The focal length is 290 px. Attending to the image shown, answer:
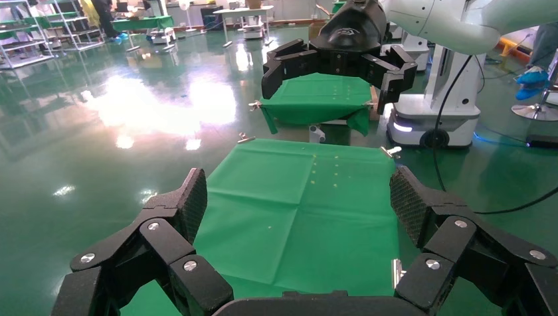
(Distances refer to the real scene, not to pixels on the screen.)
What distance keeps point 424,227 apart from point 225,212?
701 millimetres

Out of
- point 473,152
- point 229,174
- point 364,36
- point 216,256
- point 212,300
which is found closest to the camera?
point 212,300

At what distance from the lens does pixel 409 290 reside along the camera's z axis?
0.247 ft

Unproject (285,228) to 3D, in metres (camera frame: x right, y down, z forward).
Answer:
(0.016, 0.179, 0.736)

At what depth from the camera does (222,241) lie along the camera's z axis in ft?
2.280

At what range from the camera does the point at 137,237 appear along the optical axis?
107 millimetres

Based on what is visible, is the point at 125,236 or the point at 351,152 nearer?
the point at 125,236

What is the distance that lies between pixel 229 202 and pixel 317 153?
38.4cm

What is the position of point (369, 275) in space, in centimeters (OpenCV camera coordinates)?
(19.6, 25.7, 62.2)

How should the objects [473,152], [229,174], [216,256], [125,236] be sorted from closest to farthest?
1. [125,236]
2. [216,256]
3. [229,174]
4. [473,152]

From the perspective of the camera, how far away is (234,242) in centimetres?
69.3

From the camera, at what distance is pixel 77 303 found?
76mm

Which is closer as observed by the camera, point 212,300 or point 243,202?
point 212,300

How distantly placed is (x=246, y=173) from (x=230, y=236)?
10.25 inches

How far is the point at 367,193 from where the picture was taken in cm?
85.5

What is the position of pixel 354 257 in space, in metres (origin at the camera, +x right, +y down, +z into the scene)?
(0.174, 0.231, 0.661)

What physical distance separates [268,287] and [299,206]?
258 millimetres

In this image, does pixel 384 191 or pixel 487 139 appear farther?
pixel 487 139

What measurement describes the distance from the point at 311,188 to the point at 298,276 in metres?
0.305

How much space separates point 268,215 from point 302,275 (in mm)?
197

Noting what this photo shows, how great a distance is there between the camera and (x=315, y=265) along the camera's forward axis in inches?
25.38

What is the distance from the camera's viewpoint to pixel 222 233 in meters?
0.719

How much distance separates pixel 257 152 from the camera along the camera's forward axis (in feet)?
3.400
